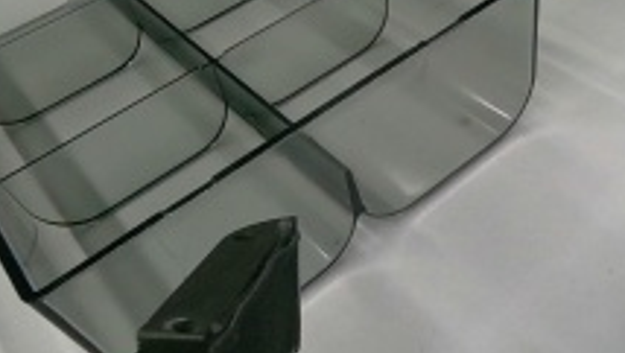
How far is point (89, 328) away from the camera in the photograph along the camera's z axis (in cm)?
11.7

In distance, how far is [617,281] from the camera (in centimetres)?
13.2

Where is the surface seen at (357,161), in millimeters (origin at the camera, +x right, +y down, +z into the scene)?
(10, -3, 139)

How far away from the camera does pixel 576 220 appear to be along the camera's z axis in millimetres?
146

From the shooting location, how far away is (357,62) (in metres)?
0.204

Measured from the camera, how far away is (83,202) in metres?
0.192

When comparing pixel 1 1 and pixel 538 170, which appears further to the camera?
pixel 1 1

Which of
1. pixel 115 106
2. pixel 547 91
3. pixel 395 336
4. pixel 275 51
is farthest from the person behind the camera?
pixel 115 106

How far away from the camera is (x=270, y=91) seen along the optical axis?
0.672 ft

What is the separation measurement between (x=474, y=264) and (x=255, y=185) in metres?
0.056

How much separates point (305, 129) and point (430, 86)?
0.033 m

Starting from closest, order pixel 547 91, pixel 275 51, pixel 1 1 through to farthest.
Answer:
pixel 547 91 → pixel 275 51 → pixel 1 1

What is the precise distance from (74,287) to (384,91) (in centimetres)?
6.7

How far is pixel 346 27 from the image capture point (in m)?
0.204

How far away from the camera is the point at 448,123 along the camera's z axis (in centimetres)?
15.1

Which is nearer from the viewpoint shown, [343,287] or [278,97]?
[343,287]

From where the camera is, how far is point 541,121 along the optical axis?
170mm

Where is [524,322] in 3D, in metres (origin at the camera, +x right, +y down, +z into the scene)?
(0.046, 0.032, 0.132)

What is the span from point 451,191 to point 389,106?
0.125 feet

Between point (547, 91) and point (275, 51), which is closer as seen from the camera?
point (547, 91)

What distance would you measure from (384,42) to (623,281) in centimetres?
11.1

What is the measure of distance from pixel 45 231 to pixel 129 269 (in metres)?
0.082

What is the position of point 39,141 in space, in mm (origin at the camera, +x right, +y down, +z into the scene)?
(-83, -10, 216)
